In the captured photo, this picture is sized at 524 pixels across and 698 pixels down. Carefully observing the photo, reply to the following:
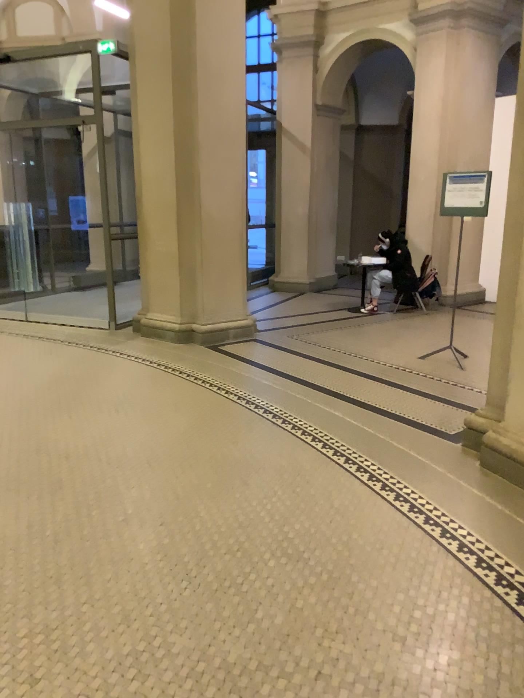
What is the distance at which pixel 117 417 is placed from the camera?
4184mm

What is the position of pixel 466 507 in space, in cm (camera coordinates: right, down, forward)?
(106, 85, 297)

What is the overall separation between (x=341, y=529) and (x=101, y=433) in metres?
1.86

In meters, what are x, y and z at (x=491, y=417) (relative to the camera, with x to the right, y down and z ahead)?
(1.40, 0.46, 3.52)

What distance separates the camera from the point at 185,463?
3.46 meters

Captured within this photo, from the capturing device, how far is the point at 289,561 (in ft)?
8.24

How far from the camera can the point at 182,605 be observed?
2.23 meters

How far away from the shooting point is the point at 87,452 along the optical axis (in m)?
3.58

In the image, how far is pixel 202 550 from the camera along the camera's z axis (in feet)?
8.47

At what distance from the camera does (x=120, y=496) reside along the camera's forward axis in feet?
10.0

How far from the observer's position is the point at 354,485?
3.20 m

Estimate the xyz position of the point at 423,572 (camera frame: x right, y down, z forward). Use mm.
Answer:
(682, 974, 2434)

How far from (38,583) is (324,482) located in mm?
1554

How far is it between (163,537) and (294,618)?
2.58 feet

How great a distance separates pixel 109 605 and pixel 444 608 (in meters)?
1.29

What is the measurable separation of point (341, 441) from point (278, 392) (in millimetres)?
1054

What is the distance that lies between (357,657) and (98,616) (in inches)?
37.6

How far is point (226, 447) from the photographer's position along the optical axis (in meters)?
3.71
